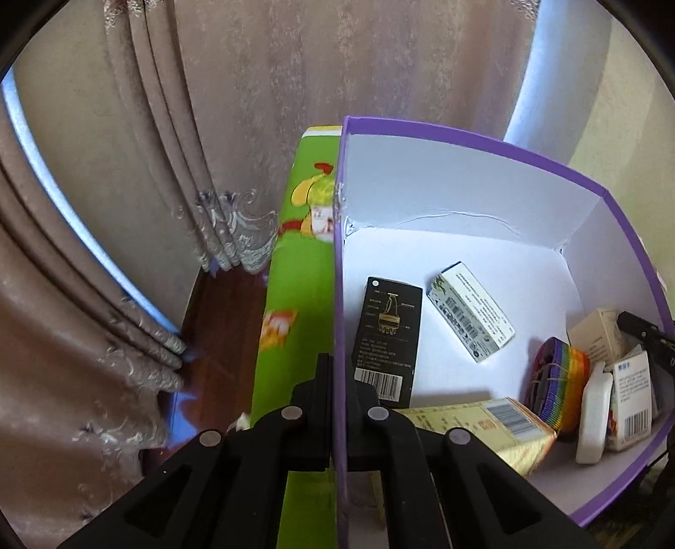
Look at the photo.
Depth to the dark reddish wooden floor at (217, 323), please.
I'd estimate 915 mm.
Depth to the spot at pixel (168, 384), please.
I'd estimate 681 mm.
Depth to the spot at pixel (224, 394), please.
I'd estimate 771 mm.
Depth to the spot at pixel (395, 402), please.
I'd estimate 138 mm.
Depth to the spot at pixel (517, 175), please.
I'd estimate 165 mm.
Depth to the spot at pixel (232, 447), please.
I'd estimate 58 mm.
